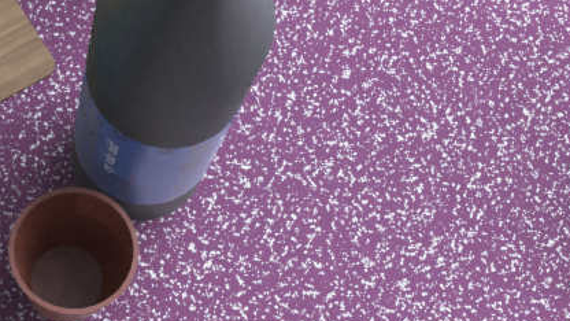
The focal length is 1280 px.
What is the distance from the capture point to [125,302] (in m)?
0.81

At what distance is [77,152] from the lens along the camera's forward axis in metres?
0.78

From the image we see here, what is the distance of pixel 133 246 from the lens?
0.72 metres

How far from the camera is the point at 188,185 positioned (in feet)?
2.54

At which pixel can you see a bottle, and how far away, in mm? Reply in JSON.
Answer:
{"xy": [169, 62], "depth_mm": 591}

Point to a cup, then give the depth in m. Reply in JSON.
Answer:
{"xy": [73, 253], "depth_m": 0.804}
